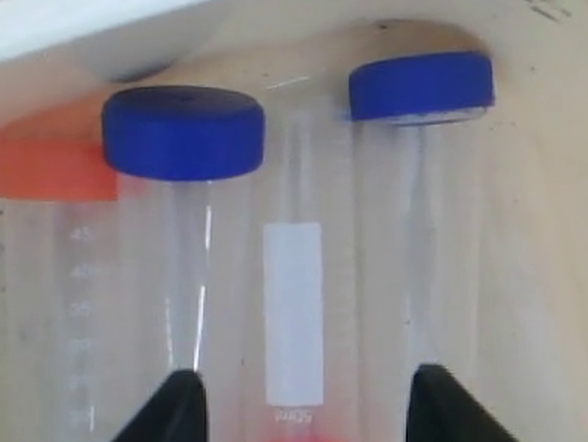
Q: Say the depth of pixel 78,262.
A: 19.3 centimetres
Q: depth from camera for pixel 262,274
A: 19.5 centimetres
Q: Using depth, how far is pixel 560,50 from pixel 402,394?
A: 10.3 centimetres
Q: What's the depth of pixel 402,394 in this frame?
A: 20.2 centimetres
